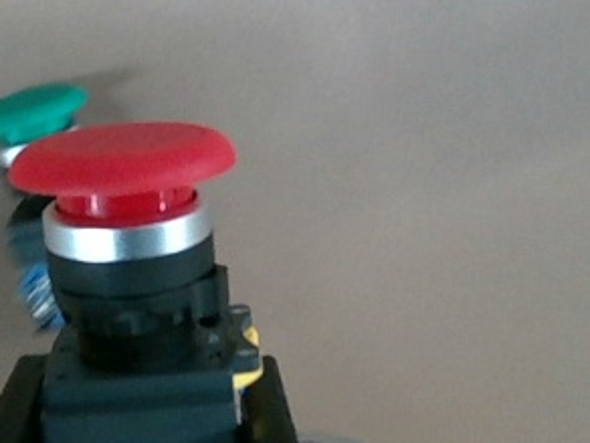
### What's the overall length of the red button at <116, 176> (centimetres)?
3.7 centimetres

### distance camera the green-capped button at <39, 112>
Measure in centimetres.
25.0 centimetres

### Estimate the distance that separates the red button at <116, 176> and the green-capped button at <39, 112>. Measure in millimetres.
131 millimetres

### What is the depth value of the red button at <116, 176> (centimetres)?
12.5 centimetres

